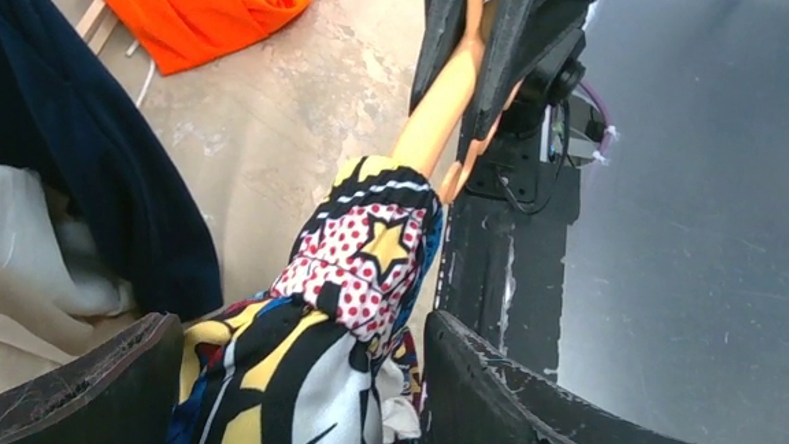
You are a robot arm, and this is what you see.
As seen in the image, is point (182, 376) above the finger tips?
no
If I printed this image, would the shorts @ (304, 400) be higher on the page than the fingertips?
no
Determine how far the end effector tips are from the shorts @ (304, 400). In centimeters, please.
3.3
